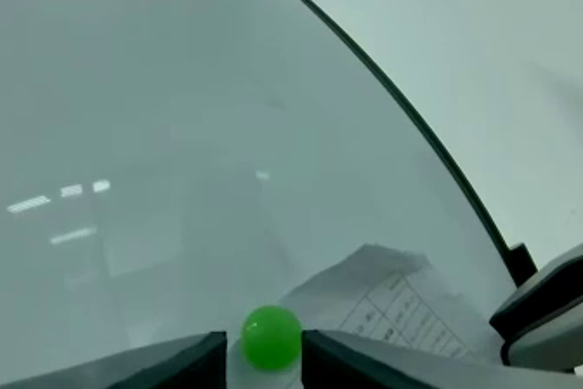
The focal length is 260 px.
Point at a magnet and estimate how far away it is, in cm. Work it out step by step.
Pixel: (268, 339)
Edges: (267, 370), (274, 306)
Apparent size = sqrt((274 - 267)^2 + (370 - 306)^2) = 64 px
Real size: about 3.0 cm
Distance = focal length * real size / apparent size = 260 * 3.0 / 64 = 12.2 cm
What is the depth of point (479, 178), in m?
0.237
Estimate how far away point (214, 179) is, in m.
0.154
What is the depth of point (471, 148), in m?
0.242
